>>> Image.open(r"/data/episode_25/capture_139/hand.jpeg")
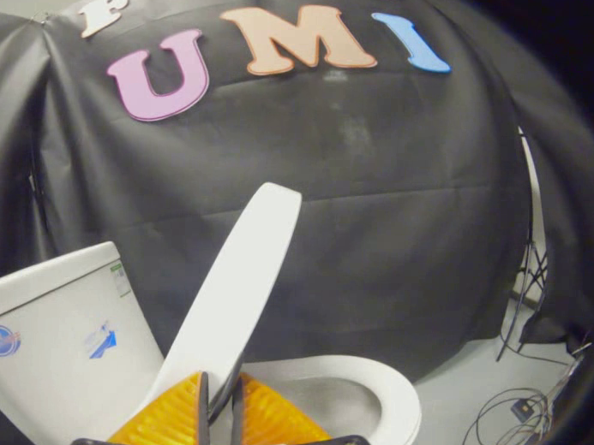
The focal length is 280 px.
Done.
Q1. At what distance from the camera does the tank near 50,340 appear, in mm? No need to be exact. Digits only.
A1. 213

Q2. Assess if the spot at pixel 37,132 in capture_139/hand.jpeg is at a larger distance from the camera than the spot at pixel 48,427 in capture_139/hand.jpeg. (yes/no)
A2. Yes.

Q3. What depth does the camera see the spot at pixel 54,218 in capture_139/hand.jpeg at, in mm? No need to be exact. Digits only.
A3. 563

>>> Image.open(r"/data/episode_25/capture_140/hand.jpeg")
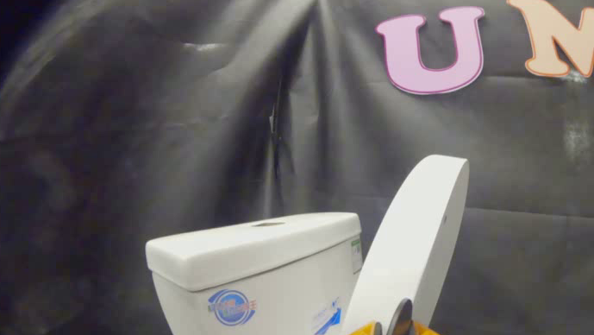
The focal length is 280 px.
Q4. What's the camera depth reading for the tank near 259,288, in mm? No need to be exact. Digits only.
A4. 273

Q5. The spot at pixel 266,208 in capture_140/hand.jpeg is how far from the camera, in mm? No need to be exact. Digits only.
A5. 746

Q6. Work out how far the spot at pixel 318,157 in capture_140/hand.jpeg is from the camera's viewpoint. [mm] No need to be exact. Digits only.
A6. 816

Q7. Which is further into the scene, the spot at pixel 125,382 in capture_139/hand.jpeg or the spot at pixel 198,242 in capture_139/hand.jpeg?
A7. spot at pixel 198,242 in capture_139/hand.jpeg

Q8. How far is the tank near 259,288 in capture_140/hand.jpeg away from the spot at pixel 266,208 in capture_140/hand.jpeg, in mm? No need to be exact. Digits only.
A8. 474

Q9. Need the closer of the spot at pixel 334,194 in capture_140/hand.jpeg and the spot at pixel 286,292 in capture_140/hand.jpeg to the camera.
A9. spot at pixel 286,292 in capture_140/hand.jpeg

